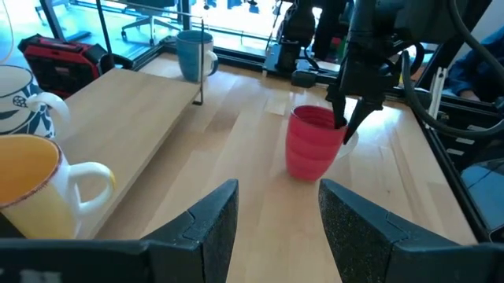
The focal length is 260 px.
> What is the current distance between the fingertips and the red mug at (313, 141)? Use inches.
10.8 inches.
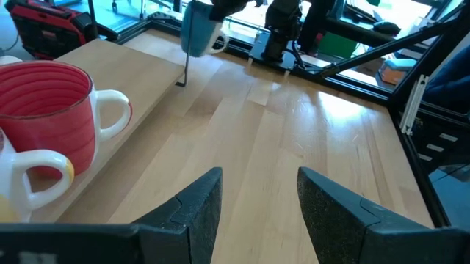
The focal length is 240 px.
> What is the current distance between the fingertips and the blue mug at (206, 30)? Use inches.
17.3 inches.
